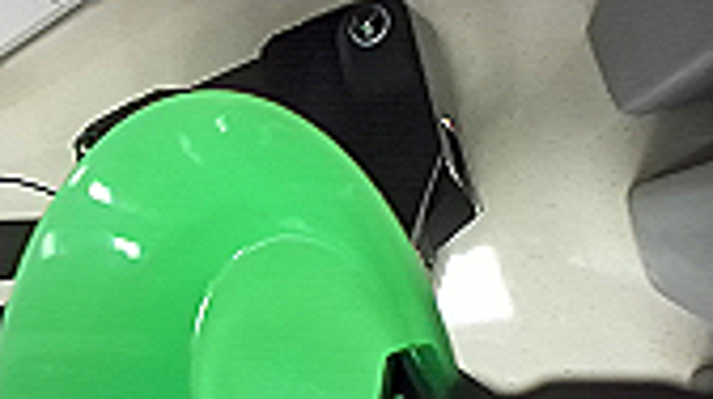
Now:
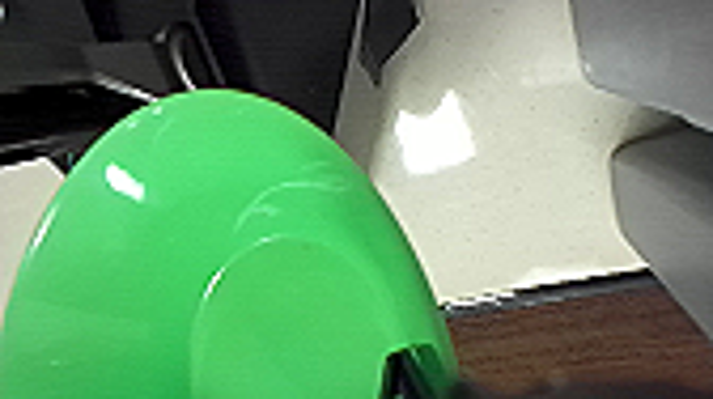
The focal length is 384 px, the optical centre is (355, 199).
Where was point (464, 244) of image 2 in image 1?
out of view
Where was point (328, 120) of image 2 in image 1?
hidden
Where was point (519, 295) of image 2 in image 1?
out of view
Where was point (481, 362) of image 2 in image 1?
out of view
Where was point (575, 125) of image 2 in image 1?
[641, 330]
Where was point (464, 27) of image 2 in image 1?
[517, 213]
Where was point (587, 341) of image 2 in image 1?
out of view
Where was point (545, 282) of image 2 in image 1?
out of view
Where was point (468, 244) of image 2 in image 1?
out of view
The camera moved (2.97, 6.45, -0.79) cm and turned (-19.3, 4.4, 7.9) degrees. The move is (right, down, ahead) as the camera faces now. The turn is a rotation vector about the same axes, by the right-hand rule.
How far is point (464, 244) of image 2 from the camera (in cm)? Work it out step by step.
Same point in image 1: out of view, so can't triangulate
Depth by eye ≈ 82.1 cm
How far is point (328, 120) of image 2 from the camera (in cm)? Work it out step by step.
Same point in image 1: hidden, so can't triangulate
Depth by eye ≈ 45.8 cm
